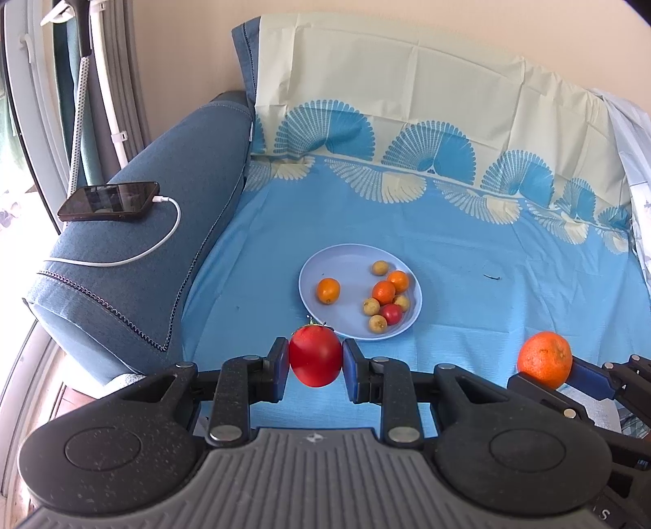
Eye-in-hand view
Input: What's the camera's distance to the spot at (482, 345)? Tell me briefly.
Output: Approximately 16.8 in.
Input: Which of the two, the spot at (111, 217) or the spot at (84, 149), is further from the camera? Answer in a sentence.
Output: The spot at (84, 149) is the more distant one.
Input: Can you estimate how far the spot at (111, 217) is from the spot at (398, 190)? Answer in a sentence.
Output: They're about 24.1 in apart.
